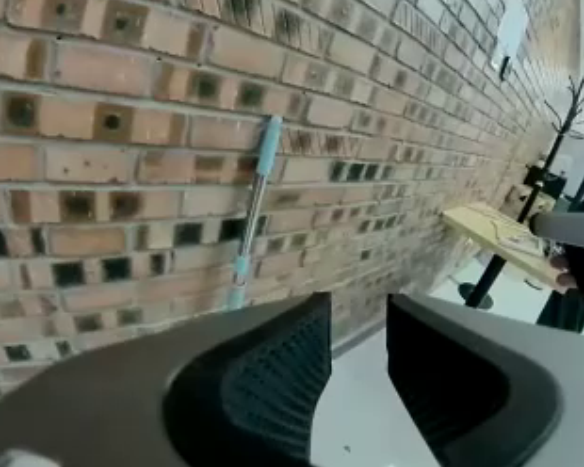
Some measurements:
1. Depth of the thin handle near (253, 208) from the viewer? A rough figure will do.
approx. 51 cm
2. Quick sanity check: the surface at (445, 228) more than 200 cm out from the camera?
no
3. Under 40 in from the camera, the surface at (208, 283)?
yes
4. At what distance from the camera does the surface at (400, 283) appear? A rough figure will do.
approx. 133 cm
